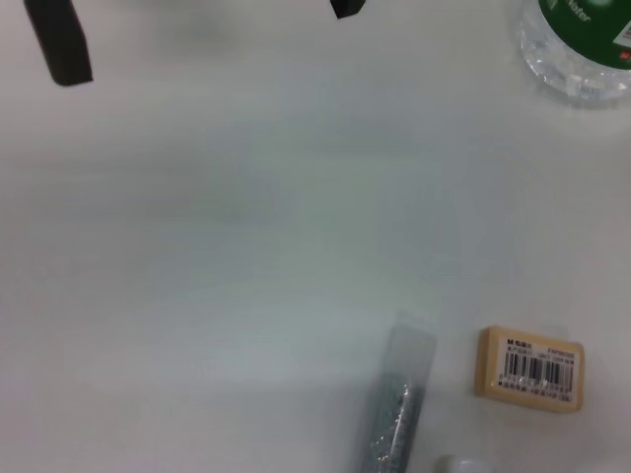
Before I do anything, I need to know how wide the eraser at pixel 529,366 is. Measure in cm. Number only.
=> 2.3
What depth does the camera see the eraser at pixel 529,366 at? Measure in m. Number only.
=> 0.187
